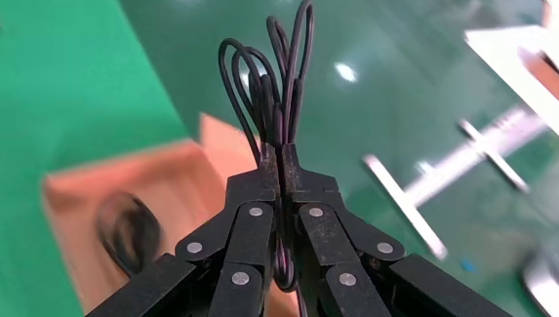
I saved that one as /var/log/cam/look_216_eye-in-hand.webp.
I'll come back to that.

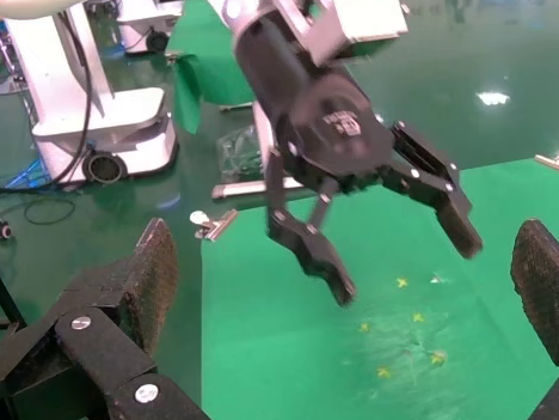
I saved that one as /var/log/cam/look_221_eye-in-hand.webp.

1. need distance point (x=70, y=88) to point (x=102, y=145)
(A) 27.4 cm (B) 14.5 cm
A
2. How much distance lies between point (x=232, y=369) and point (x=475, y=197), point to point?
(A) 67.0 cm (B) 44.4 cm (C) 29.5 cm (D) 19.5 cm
B
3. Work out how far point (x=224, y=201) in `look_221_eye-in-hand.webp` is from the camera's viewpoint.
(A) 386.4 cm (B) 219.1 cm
B
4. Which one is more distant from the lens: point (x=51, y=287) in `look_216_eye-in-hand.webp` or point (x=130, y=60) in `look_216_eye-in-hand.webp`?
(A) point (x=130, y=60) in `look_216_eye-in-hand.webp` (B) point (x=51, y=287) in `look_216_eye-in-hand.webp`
A
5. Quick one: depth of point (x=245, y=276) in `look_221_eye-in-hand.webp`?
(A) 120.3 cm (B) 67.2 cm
B
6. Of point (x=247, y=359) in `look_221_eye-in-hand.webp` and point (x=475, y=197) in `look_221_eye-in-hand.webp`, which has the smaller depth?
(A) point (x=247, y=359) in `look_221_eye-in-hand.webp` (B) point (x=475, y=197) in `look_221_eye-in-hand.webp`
A
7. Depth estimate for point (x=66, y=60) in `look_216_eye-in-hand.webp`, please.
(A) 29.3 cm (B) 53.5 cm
B
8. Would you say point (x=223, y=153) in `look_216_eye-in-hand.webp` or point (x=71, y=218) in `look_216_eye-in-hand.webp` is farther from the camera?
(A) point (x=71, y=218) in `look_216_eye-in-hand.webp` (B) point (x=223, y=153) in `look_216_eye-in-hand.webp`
B
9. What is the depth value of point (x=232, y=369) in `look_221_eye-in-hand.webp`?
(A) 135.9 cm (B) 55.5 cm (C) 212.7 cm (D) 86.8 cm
B
